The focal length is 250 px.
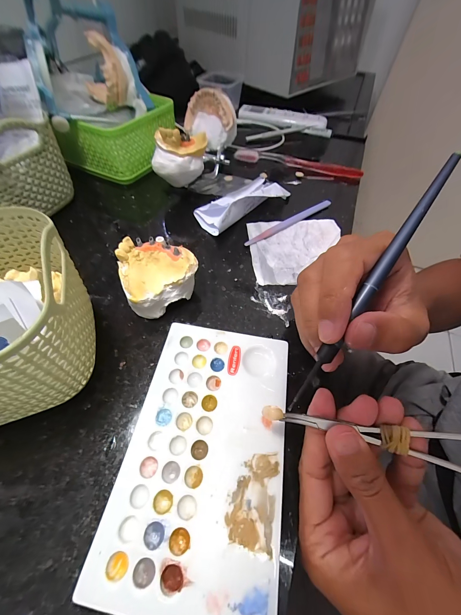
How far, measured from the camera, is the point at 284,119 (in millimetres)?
505

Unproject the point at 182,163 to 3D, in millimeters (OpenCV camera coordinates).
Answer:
(-51, -154, 267)

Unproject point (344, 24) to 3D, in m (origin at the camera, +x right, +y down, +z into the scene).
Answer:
(0.256, -0.638, 0.562)

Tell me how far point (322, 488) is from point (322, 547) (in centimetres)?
2.6

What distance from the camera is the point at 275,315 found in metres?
0.223

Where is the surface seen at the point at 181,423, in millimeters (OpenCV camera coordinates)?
(-32, 76, 162)

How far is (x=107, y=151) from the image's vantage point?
30.5 cm

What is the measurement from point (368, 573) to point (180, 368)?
0.466 ft

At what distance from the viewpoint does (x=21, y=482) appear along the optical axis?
14.6 centimetres

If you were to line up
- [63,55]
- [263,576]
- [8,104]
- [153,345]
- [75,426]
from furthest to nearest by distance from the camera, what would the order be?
[63,55]
[8,104]
[153,345]
[75,426]
[263,576]

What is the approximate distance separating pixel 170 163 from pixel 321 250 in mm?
188

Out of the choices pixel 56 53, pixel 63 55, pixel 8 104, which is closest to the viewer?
pixel 8 104

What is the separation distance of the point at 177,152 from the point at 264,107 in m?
0.376

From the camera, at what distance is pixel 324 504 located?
13.2 cm

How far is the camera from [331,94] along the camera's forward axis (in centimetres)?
68.0

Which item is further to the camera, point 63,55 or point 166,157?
point 63,55

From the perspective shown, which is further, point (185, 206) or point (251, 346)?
point (185, 206)

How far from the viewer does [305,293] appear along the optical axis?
0.472 ft

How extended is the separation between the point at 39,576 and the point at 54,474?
44 millimetres

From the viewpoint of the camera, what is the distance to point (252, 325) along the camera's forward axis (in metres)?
0.216

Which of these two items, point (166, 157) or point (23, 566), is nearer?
point (23, 566)

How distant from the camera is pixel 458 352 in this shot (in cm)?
44.1

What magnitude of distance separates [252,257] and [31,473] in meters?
0.237
